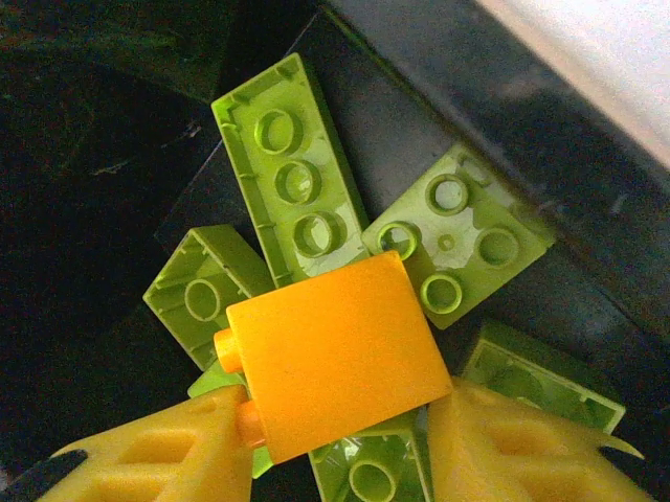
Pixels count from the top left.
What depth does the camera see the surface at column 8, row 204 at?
about 11.0 cm
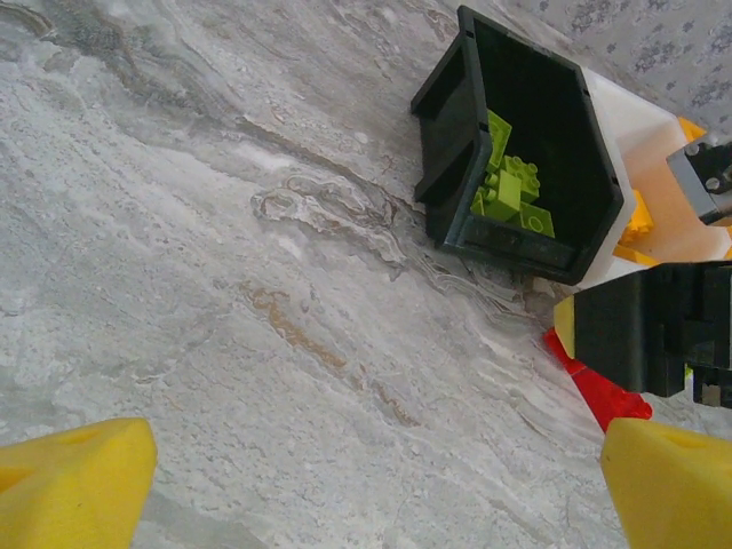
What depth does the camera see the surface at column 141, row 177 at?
about 24.4 cm
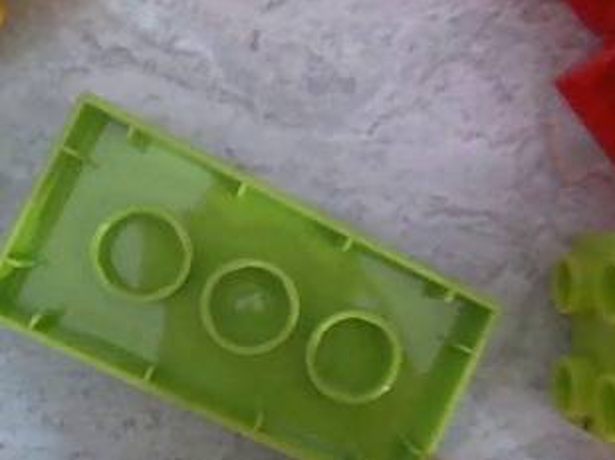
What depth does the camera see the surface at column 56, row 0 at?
about 11.9 cm
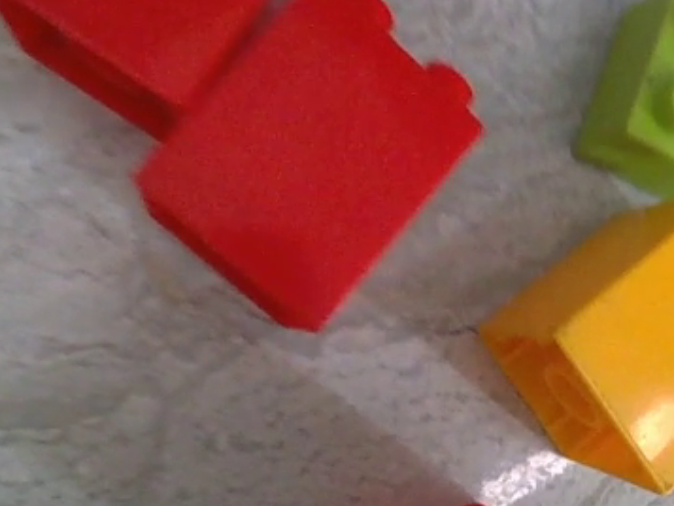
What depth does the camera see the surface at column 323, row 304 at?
about 10.0 cm
